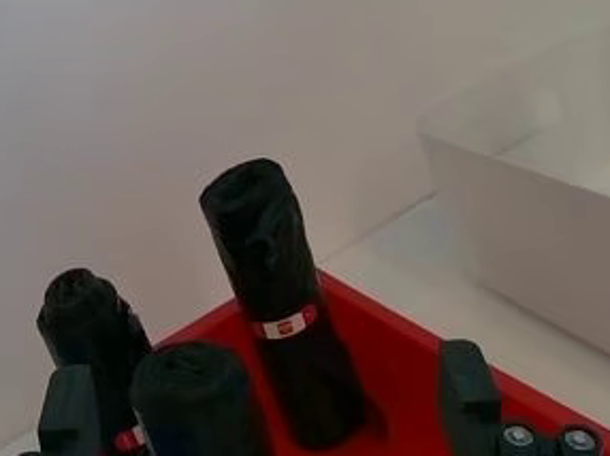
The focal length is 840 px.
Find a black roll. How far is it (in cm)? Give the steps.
Location: (250, 203)
Endpoints: (248, 319), (320, 292)
Size in the image = √((320 - 248)² + (319 - 292)²) = 77 px
Actual size ≈ 3.9 cm
Depth = focal length · actual size / size in the image = 840 · 3.9 / 77 = 42.5 cm
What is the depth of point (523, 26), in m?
0.691
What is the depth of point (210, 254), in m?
0.587
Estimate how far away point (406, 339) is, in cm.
41.7
